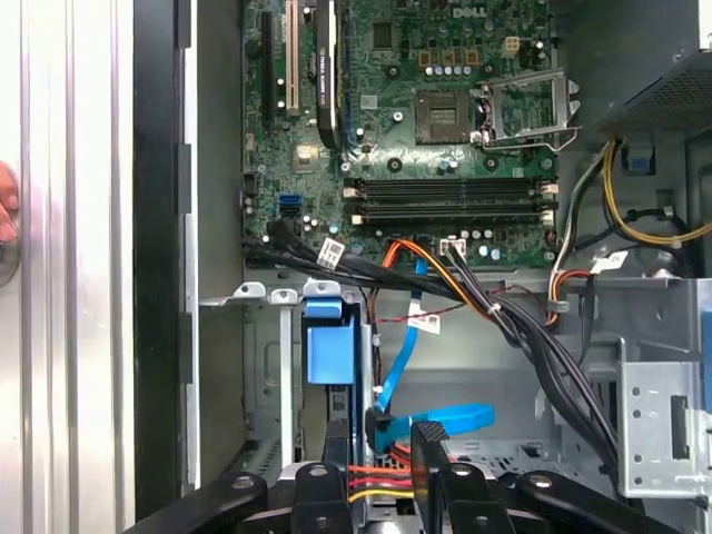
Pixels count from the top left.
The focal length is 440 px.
<question>Looking at this photo, would you say pixel <520, 230> is nearer to the camera than pixel <706, 308>?</question>
<answer>no</answer>
<question>Hey, which is nearer the camera, pixel <73, 240> or pixel <556, 287>? Reply in plain English.</question>
<answer>Of pixel <556, 287> and pixel <73, 240>, the one nearer the lens is pixel <556, 287>.</answer>
<question>How far apart, point to point, are pixel <556, 287> and pixel <357, 409>? Measure in cm. Reply in plain English.</question>
<answer>Measured point to point, pixel <556, 287> and pixel <357, 409> are 18.8cm apart.</answer>
<question>Report the depth value at pixel <357, 409>. Measure in cm. Reply in plain English.</question>
<answer>Pixel <357, 409> lies at roughly 21.4cm from the camera.</answer>
